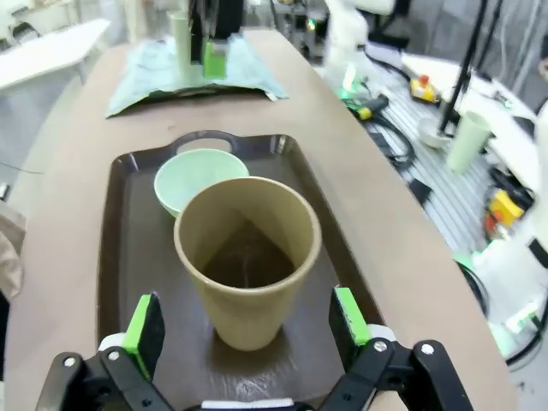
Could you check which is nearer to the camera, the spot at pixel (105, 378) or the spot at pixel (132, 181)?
the spot at pixel (105, 378)
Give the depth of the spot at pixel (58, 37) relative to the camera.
1070 millimeters
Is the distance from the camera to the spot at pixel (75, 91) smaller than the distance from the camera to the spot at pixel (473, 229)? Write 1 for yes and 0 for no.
0
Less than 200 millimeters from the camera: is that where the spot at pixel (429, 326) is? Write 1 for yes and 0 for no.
0
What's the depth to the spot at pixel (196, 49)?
330 millimeters
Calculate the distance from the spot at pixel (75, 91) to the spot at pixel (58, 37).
1622 millimeters
